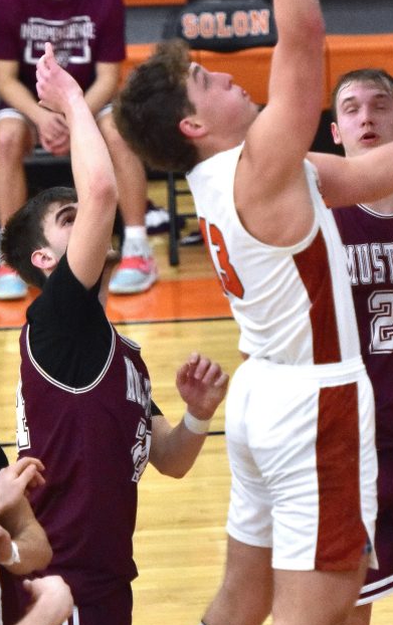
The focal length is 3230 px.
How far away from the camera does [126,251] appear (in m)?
15.7

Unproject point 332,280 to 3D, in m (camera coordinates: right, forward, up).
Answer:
(0.25, 5.87, 0.06)

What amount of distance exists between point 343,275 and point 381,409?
108 cm

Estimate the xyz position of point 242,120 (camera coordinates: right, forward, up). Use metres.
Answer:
(0.09, 6.09, 0.36)

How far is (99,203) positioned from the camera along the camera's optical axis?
6.15 metres

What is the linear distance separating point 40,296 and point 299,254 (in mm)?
764

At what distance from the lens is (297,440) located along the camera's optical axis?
589cm

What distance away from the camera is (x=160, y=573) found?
10.2 m

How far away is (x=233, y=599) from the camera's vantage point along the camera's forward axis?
6399 mm

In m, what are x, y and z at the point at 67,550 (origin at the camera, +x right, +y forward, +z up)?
(-0.25, 6.33, -0.47)

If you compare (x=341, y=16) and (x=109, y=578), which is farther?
(x=341, y=16)

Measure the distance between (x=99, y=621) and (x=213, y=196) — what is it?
0.94 m

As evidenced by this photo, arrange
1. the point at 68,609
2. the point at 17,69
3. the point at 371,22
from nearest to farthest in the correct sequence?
1. the point at 68,609
2. the point at 17,69
3. the point at 371,22

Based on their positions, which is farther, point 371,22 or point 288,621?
point 371,22

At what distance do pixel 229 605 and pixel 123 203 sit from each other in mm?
9269

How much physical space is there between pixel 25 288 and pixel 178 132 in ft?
31.8

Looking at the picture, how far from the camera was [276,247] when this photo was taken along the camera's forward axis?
5.78m

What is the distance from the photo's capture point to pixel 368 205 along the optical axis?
7.19 metres

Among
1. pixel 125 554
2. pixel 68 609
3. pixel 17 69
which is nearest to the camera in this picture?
pixel 68 609

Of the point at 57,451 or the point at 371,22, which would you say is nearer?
the point at 57,451

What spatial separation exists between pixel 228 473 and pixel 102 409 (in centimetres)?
541

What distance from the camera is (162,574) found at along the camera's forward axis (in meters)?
10.2

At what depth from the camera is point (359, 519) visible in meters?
5.96
